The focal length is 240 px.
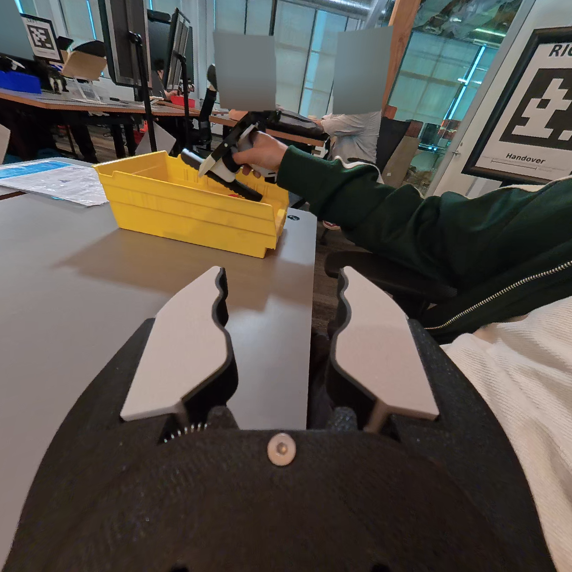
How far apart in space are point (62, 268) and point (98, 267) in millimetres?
39

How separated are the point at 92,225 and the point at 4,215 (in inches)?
4.96

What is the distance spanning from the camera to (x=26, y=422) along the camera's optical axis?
179 mm

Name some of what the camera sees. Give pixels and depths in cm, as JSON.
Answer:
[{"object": "yellow bin", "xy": [192, 213], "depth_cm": 39.1}]

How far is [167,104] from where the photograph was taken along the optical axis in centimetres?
341.5

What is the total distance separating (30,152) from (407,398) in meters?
2.920

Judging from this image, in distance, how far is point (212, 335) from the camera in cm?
8.3

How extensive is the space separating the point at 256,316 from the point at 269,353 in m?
0.061

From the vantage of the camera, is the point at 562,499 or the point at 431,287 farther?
the point at 431,287

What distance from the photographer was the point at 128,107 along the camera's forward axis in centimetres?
228.9

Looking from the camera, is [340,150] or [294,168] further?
[340,150]

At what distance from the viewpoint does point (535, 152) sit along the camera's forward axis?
61.6cm

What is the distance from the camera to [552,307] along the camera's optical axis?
219 millimetres

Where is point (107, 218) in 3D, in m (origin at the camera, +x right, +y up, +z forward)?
(-0.337, 0.128, 0.452)

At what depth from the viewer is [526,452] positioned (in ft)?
0.514

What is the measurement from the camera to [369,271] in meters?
0.423

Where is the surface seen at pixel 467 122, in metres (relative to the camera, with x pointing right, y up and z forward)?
(2.271, 2.036, 2.996)

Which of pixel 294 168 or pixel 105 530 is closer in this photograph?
pixel 105 530
